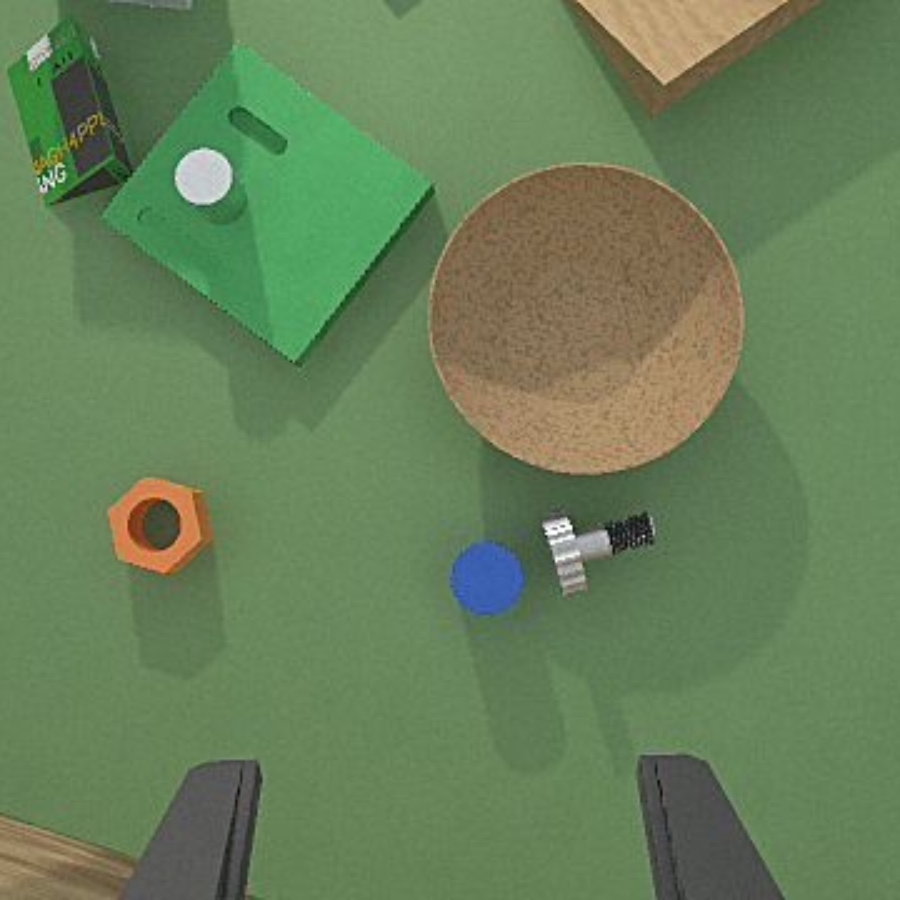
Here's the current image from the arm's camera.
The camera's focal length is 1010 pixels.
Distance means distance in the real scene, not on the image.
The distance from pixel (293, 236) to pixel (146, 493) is 5.4 inches.
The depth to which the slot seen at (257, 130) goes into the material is 0.2 inches.
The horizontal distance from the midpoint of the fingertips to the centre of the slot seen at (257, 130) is 9.3 inches.
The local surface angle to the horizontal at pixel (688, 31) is 21°.
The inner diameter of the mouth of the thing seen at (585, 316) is 5.3 inches.
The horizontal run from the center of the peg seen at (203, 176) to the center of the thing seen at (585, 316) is 7.0 inches.
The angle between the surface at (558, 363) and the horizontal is 0°.
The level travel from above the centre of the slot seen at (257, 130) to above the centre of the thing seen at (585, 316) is 7.0 inches.
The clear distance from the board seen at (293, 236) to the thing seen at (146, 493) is 2.9 inches.
